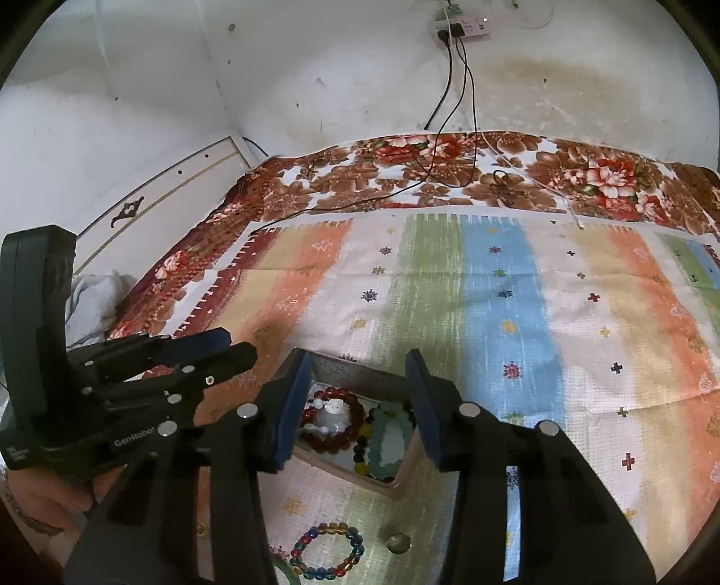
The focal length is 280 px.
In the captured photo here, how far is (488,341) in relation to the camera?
29.4 centimetres

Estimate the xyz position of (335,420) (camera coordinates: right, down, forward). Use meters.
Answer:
(-0.025, 0.135, 0.265)

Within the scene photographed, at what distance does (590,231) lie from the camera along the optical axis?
0.398 m

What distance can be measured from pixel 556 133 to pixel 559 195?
1.084 ft

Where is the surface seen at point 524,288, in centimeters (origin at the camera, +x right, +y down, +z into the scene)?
(23.2, -0.4, 34.2)

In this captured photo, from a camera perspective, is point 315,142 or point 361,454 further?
point 315,142

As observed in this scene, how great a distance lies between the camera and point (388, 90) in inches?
29.29

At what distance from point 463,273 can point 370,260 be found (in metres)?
0.157

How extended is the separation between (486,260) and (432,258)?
88mm

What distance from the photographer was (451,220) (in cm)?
50.7

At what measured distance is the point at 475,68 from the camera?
58.8 centimetres

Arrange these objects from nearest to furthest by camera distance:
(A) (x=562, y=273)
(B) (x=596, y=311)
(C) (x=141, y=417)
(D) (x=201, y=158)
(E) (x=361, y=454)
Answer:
(C) (x=141, y=417) < (E) (x=361, y=454) < (B) (x=596, y=311) < (A) (x=562, y=273) < (D) (x=201, y=158)

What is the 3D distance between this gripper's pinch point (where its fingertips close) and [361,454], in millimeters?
160

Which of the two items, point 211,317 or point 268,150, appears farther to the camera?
point 268,150

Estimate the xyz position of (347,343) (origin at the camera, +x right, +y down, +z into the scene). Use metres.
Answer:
(-0.017, 0.066, 0.344)

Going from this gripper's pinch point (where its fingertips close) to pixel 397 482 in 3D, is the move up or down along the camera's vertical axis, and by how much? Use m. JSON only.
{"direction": "down", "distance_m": 0.097}

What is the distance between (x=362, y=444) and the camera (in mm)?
241

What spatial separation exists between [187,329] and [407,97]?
90.9 cm

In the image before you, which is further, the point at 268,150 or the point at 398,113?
the point at 268,150

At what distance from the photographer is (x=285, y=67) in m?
0.763

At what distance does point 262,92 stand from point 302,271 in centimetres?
90.4

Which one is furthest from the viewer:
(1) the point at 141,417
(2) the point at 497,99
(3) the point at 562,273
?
(2) the point at 497,99

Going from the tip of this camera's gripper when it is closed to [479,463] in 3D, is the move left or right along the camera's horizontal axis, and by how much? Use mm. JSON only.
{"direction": "right", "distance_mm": 30}

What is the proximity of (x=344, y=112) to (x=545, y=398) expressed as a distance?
101.3 centimetres

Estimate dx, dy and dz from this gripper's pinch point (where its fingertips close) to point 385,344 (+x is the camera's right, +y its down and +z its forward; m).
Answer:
(0.030, 0.027, 0.201)

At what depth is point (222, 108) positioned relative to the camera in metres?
0.910

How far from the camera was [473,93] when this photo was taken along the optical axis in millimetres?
653
